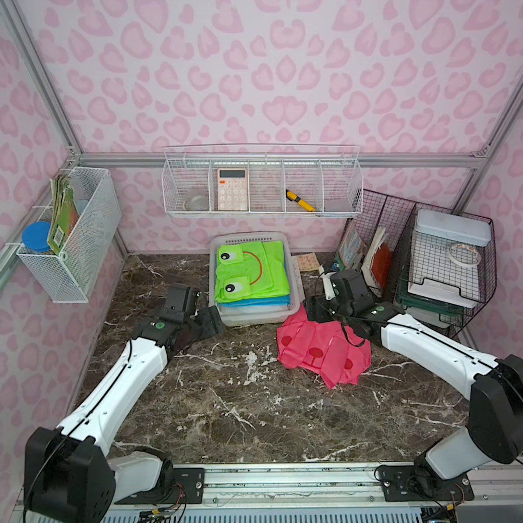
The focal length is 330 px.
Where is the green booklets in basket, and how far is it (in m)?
(66, 211), 0.743 m
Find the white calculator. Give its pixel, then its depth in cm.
(232, 192), 95.9 cm
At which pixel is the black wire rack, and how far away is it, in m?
(439, 262), 0.914 m
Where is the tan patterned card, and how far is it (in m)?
(307, 262), 1.191 m
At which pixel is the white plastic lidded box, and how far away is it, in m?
(440, 269), 0.898 m
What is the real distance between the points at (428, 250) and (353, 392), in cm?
45.9
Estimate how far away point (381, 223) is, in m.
1.140
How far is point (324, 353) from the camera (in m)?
0.946
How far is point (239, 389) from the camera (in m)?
0.901
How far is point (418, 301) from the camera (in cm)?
94.6
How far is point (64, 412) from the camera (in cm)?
91.2
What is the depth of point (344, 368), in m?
0.923
